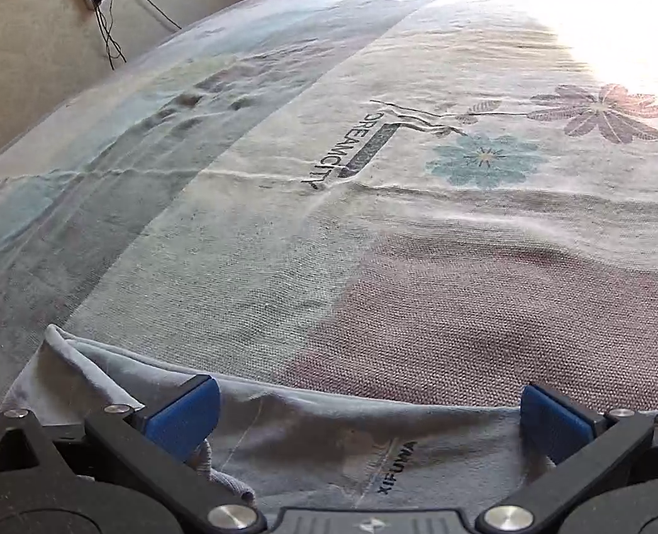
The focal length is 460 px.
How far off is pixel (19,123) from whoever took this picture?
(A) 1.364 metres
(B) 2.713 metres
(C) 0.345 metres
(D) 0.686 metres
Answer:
(A)
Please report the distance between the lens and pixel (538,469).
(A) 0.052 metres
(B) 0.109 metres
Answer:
(B)
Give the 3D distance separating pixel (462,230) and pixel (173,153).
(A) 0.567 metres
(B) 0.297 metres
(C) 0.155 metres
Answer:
(B)
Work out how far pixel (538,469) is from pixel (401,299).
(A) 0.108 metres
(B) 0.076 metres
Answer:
(A)
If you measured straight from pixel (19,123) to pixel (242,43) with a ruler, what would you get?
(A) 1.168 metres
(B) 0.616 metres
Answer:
(A)
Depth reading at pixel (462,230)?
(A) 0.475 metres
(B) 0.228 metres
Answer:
(B)
